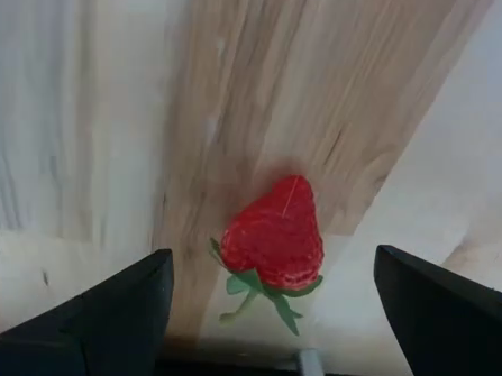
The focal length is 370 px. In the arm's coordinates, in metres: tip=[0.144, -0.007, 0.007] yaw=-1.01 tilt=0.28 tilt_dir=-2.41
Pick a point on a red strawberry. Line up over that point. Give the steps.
Red strawberry: pixel (272, 242)
Spot straight below the gripper: (272, 263)
Error right in the picture: about 0.000 m
Error up in the picture: about 0.009 m
Picture right, in the arm's axes = (cos(yaw), sin(yaw)) = (cos(-1.01), sin(-1.01)) = (0.532, -0.847)
Picture up, in the arm's axes = (-sin(yaw), cos(yaw)) = (0.847, 0.532)
Move = error right * picture right + error up * picture up = 0.000 * (0.532, -0.847) + 0.009 * (0.847, 0.532) = (0.008, 0.005) m
Goal = tip + move = (0.144, -0.007) + (0.008, 0.005) = (0.152, -0.002) m
Length of the move = sqrt(0.008^2 + 0.005^2) = 0.009 m
Lined up already (within 0.02 m)? 0.009 < 0.02, so yes
